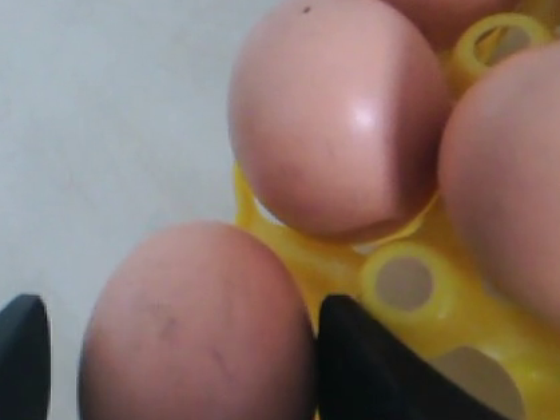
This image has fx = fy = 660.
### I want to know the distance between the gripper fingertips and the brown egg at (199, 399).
Approx. 0.023 m

